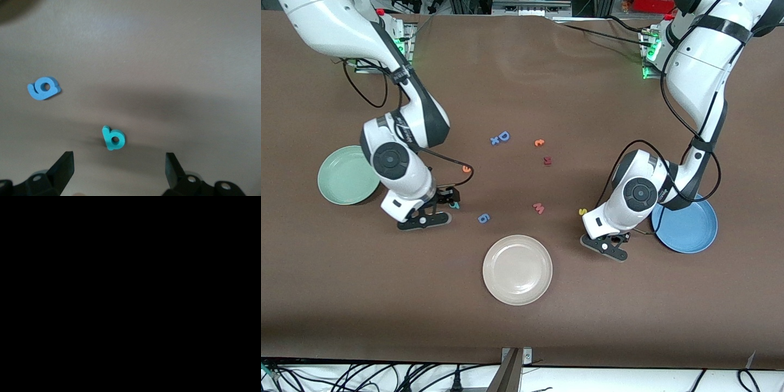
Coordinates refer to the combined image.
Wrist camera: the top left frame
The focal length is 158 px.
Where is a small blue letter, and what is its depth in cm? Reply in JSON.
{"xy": [44, 89], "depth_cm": 18.7}
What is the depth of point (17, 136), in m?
0.202
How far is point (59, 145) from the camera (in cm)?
20.6
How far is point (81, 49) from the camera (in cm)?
18.1
